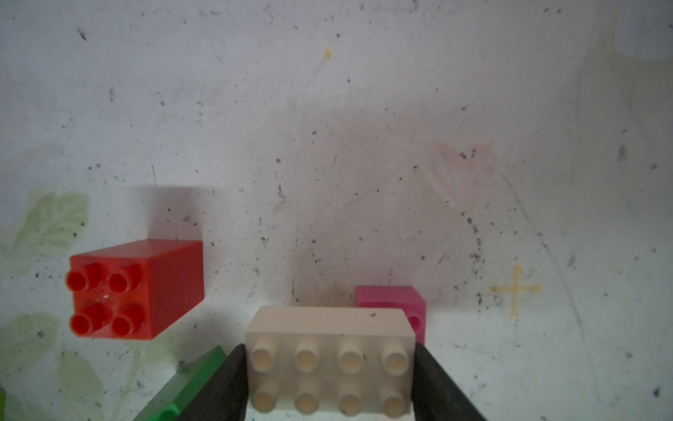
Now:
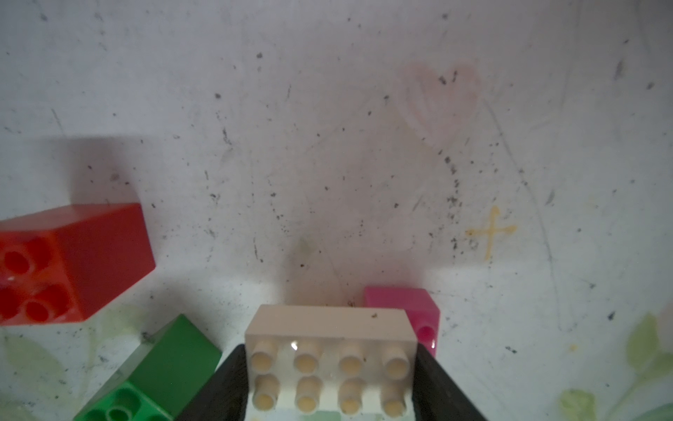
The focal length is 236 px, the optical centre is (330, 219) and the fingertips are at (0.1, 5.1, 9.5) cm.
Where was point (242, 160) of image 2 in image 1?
[291, 211]
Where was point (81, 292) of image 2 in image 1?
[153, 313]
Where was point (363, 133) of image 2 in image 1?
[394, 194]
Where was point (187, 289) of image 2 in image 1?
[227, 322]
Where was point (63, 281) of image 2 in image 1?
[144, 302]
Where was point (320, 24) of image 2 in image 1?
[363, 112]
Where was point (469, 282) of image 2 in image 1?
[496, 339]
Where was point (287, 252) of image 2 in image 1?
[321, 294]
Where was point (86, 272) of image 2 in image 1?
[157, 296]
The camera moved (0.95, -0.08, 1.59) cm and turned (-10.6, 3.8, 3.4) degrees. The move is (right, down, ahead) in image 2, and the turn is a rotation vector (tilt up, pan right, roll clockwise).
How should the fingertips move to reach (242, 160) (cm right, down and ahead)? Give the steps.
Same point in image 1: (291, 211)
Lens distortion: small
With the camera's turn undone = (291, 211) rotated by (10.6, -3.8, -3.4) degrees = (272, 169)
Shift in x = 272 − 242 = 30 px
Pixels from centre = 272 − 330 = -58 px
Depth = (focal length × move right − pixels from centre × move ahead) ÷ shift = (236 × 0.95 − (-58) × 1.59) ÷ 30 = (224.2 − (-92.22)) ÷ 30 = 316.42 ÷ 30 = 10.5 cm
Right of the camera = (x − centre x) × depth ÷ focal length = (242 − 330) × 10.5 ÷ 236 = -3.9 cm
Down from the camera = (y − centre y) × depth ÷ focal length = (160 − 219) × 10.5 ÷ 236 = -2.6 cm
Offset = (right, down, depth) − fingertips = (-3.9, -2.6, 10.5) − (0.1, 5.1, 9.5) = (-4.0, -7.7, 1.0) cm
Would the fingertips close on that exact spot? no
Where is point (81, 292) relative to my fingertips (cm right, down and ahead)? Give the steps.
Same point in image 1: (153, 313)
Lens distortion: small
With the camera's turn undone = (153, 313) rotated by (10.6, -3.8, -3.4) degrees = (144, 279)
Shift in x = 144 − 81 = 63 px
Pixels from centre = 144 − 330 = -186 px
Depth = (focal length × move right − pixels from centre × move ahead) ÷ shift = (236 × 0.95 − (-186) × 1.59) ÷ 63 = (224.2 − (-295.74)) ÷ 63 = 519.94 ÷ 63 = 8.3 cm
Right of the camera ≈ -8.8 cm
Down from the camera ≈ 2.4 cm
Offset = (right, down, depth) − fingertips = (-8.8, 2.4, 8.3) − (0.1, 5.1, 9.5) = (-8.9, -2.7, -1.2) cm
Would the fingertips close on that exact spot? no
